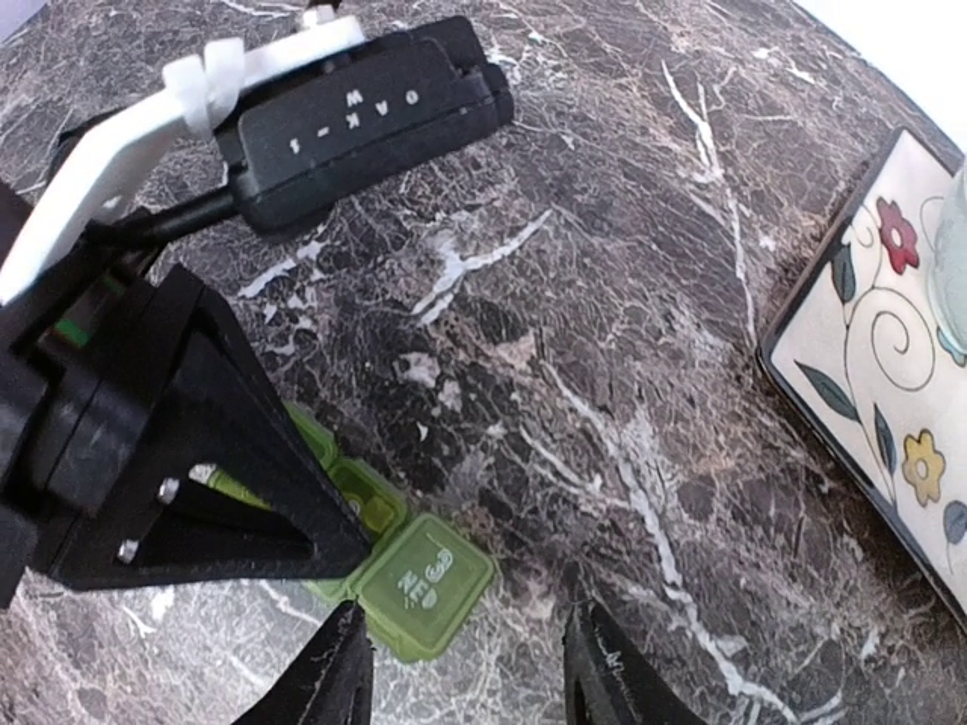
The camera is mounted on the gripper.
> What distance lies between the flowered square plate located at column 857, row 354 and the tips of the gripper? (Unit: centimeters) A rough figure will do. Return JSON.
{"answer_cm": 19}
